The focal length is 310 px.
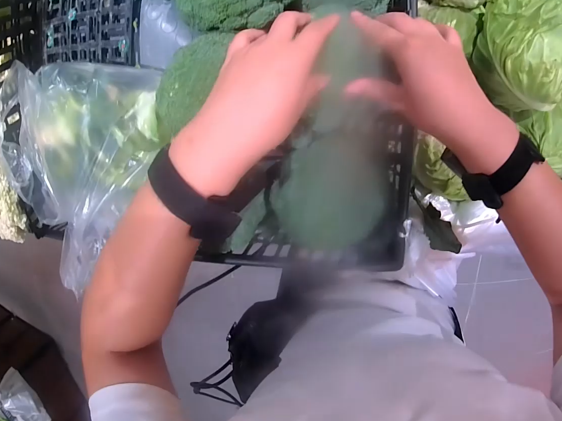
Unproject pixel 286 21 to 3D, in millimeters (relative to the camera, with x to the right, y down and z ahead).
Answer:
(-1, -152, 218)

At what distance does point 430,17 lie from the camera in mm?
298

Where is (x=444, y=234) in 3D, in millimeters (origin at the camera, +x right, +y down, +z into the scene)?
(211, 35, 364)

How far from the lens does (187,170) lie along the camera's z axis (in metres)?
0.192

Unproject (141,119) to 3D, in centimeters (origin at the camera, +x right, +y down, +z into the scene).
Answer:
(-15.7, -9.4, 30.6)

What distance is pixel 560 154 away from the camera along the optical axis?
0.931 feet

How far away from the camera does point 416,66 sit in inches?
7.87

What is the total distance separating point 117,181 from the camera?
0.318m

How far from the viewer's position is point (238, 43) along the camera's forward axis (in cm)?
23.0

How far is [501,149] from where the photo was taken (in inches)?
7.39

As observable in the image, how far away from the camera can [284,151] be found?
1.084ft

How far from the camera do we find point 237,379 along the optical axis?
38.4 cm
